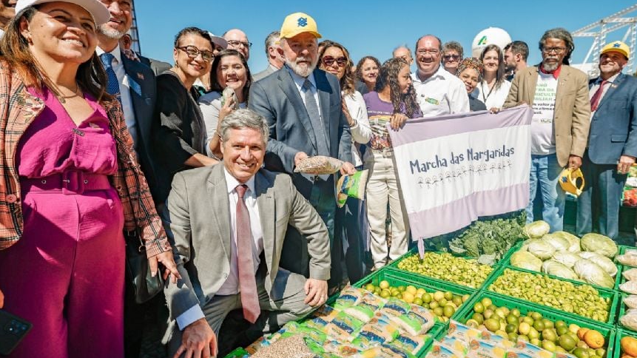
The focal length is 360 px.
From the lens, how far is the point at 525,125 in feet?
17.6

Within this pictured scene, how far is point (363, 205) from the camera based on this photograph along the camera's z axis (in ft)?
15.5

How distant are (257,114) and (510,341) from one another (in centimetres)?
263

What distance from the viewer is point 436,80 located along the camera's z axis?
5.08 metres

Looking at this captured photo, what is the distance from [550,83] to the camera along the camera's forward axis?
5.30 metres

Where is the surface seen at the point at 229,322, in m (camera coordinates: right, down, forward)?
(-0.81, 1.31, 3.35)

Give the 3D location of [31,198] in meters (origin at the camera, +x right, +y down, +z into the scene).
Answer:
(-1.27, 0.09, 1.61)

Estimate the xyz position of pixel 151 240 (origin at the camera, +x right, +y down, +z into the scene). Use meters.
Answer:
(-1.02, 0.38, 2.22)

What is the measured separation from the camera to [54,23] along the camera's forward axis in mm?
1679

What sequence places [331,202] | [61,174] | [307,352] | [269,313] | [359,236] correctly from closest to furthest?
[61,174] → [307,352] → [269,313] → [331,202] → [359,236]

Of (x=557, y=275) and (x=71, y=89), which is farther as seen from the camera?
(x=557, y=275)

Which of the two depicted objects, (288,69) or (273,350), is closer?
(273,350)

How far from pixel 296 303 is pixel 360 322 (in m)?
0.56

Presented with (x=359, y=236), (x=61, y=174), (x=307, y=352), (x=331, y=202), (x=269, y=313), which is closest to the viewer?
(x=61, y=174)

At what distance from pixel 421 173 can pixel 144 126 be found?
3.28m

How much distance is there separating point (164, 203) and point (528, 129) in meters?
5.07

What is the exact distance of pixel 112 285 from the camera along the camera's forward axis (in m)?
1.99

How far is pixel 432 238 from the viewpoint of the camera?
191 inches

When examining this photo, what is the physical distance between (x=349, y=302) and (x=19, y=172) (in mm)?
2594

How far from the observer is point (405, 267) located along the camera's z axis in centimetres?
431

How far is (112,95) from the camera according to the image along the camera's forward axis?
2.22m

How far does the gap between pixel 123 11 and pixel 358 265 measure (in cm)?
360

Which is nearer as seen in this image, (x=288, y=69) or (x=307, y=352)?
(x=307, y=352)
